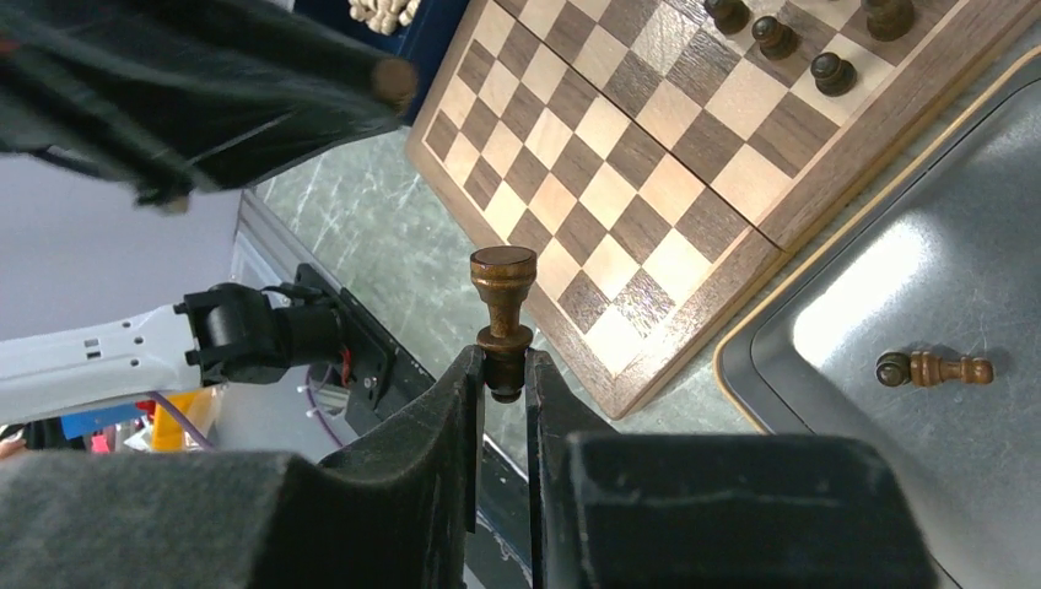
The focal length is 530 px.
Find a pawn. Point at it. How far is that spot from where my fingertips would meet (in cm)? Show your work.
Where the fingertips would meet: pixel (509, 359), depth: about 14.9 cm
Pawn: pixel (832, 73), depth: about 22.0 cm
Forward = object depth - fingertip depth = 22.0 - 14.9 = 7.1 cm
Right of the fingertips: about 13.2 cm
Down from the fingertips: about -11.0 cm
Straight-line distance = sqrt(forward^2 + right^2 + down^2) = sqrt(7.1^2 + 13.2^2 + (-11.0)^2) = 18.6 cm
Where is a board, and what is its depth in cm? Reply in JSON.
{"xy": [634, 150], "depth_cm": 30.9}
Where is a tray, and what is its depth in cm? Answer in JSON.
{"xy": [923, 281], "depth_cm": 24.1}
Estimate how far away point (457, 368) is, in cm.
12.3
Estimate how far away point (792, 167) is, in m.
0.25
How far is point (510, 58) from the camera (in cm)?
36.8
